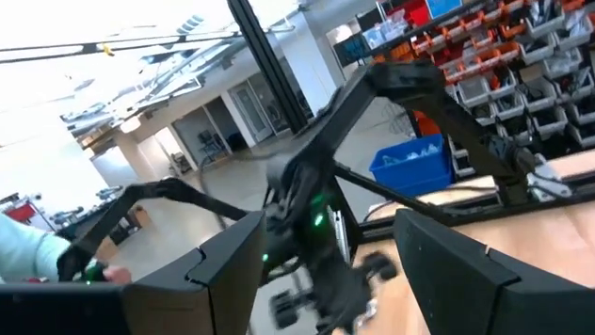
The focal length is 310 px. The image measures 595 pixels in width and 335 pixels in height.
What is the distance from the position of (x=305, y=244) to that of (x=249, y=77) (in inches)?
215.23

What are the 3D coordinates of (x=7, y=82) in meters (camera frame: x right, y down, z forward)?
(-3.567, -1.046, 3.727)

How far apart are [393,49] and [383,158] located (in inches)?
34.79

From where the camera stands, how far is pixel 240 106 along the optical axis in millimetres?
5642

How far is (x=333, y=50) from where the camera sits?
5.058 metres

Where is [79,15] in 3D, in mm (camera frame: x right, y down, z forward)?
(-2334, -1628, 3241)

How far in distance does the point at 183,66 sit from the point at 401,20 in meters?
4.122

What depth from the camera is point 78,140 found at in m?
4.853

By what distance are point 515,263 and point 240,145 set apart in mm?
5823

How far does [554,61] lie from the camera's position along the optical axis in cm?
174.6

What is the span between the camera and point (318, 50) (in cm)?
509.9

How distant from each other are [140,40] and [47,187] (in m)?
2.908

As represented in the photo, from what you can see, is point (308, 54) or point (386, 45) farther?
point (308, 54)

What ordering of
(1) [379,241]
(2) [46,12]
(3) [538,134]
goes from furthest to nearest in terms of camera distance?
(2) [46,12] > (3) [538,134] > (1) [379,241]

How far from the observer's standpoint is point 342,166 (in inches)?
27.56

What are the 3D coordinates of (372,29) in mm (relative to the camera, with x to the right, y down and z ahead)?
(616, -1135, 2489)

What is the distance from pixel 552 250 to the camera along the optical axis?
490 millimetres

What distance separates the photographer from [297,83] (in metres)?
5.368

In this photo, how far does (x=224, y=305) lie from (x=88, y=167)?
5.805 m

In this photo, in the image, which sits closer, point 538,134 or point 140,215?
point 538,134

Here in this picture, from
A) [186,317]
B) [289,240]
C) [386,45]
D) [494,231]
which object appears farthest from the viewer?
[386,45]

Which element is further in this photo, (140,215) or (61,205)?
(140,215)

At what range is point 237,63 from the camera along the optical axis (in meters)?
5.458
